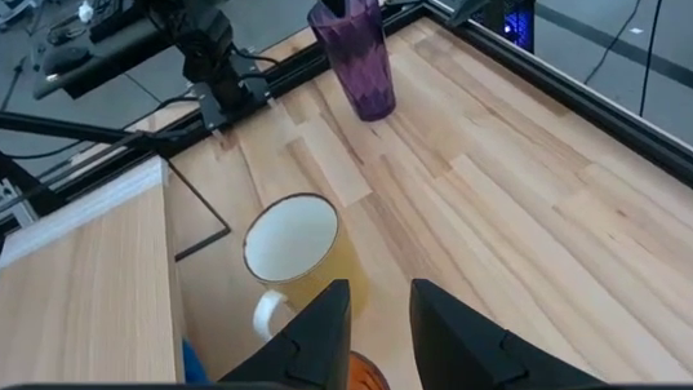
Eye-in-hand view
The approach depth from the fingertips to the mug at column 300, row 252 is about 239 millimetres.
Lining my fingers up with the mug at column 300, row 252 takes a sideways move of 53 millimetres left.
